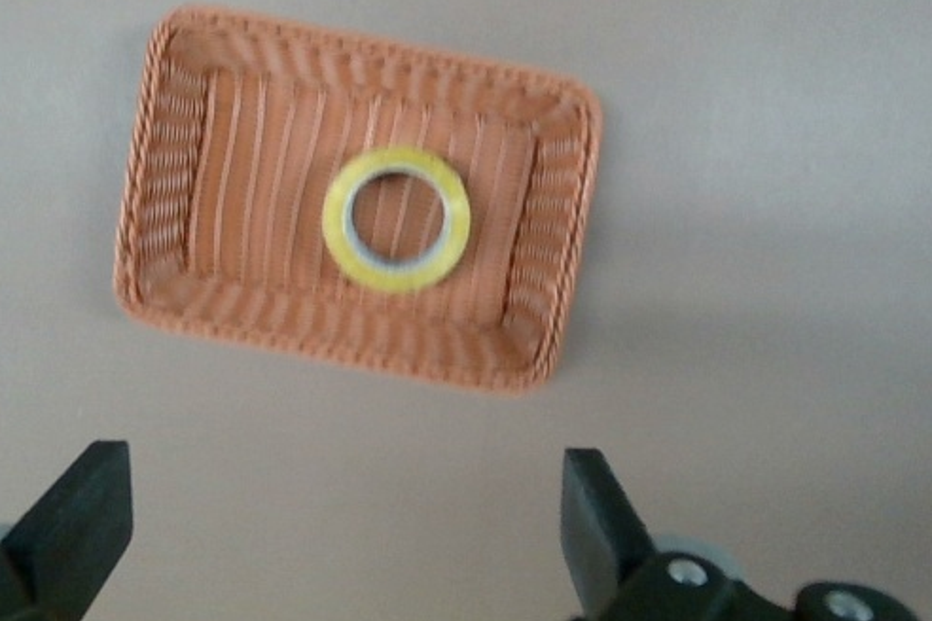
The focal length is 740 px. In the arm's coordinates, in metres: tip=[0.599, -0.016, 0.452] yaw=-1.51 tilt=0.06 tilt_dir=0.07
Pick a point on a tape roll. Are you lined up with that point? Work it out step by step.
Tape roll: at (394, 277)
Going straight down, the gripper lands at: (383, 272)
Gap right in the image ≈ 0.010 m
Gap up in the image ≈ -0.004 m
Image right, in the arm's axes = (cos(yaw), sin(yaw)) = (cos(-1.51), sin(-1.51)) = (0.061, -0.998)
Image up, in the arm's axes = (-sin(yaw), cos(yaw)) = (0.998, 0.061)
Move = gap right * image right + gap up * image up = 0.010 * (0.061, -0.998) + (-0.004) * (0.998, 0.061) = (-0.003, -0.010) m
Target = tip + move = (0.599, -0.016) + (-0.003, -0.010) = (0.596, -0.026) m
Distance to move = sqrt((-0.003)^2 + (-0.010)^2) = 0.010 m
Lined up (within 0.02 m)? 0.010 < 0.02, so yes
